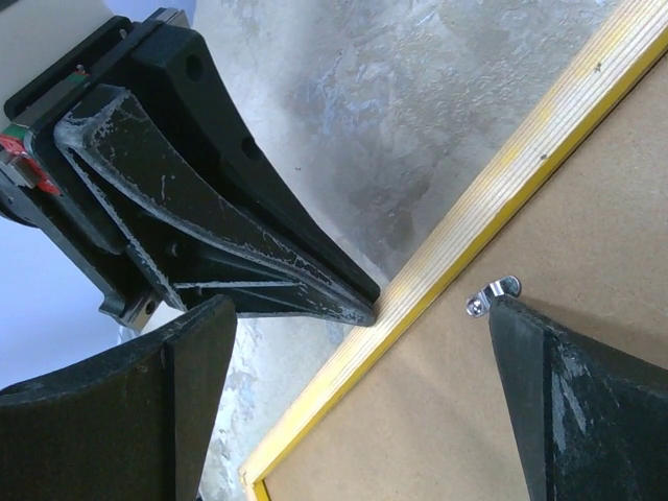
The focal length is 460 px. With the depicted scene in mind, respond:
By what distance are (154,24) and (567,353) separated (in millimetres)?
148

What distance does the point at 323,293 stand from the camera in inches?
6.79

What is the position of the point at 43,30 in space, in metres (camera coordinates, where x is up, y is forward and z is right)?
(0.059, 0.127, -0.077)

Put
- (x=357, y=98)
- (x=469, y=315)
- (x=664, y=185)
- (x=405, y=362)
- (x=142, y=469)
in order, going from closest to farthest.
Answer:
(x=142, y=469), (x=664, y=185), (x=469, y=315), (x=405, y=362), (x=357, y=98)

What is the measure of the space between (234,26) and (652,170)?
29.4cm

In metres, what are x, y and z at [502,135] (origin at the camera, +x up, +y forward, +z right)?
(0.041, 0.158, 0.060)

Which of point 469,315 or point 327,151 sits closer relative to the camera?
point 469,315

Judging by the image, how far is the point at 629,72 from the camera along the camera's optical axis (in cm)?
11.3

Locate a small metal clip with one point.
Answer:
(494, 292)

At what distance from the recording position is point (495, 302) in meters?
0.145

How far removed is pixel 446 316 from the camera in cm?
17.4

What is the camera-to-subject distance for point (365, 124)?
217 millimetres

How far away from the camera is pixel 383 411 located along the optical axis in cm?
20.5

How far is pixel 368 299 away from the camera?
0.602 ft

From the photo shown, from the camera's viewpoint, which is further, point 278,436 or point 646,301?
point 278,436

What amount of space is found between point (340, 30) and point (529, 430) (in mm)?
203

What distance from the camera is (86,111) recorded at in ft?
0.394

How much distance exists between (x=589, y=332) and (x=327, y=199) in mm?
147
